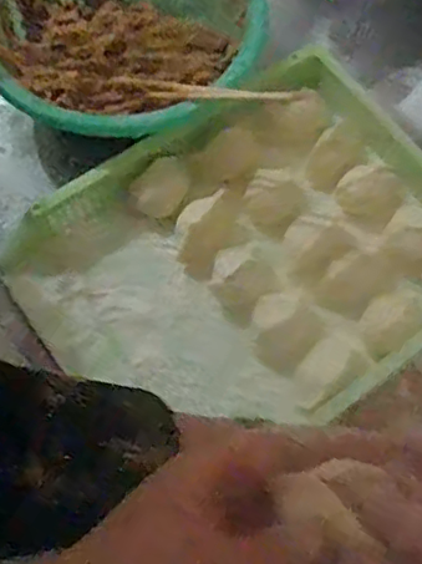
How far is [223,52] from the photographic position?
2.107 ft

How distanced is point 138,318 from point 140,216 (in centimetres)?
8.5

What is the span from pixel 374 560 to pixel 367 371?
0.136m

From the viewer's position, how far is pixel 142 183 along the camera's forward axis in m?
0.590

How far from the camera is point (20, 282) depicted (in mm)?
573

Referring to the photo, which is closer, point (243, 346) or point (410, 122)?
point (243, 346)

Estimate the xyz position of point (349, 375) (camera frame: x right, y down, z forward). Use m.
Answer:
(0.102, 0.069, 0.517)

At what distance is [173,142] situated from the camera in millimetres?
595

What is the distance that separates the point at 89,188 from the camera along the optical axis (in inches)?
22.70

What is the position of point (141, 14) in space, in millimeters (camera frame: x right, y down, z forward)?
(-65, -251, 660)

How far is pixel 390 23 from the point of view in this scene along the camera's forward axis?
733 millimetres

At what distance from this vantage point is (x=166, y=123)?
1.942 ft

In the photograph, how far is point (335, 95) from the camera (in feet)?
2.042

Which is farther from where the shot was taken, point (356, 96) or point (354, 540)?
point (356, 96)

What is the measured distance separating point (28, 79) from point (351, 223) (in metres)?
0.299

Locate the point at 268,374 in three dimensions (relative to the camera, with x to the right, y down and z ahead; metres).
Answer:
(0.045, 0.071, 0.548)

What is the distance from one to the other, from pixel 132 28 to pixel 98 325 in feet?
0.915

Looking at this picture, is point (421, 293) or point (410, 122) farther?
point (410, 122)

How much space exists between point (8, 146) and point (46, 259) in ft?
0.447

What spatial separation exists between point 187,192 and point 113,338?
13.8 cm

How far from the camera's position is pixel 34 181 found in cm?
63.5
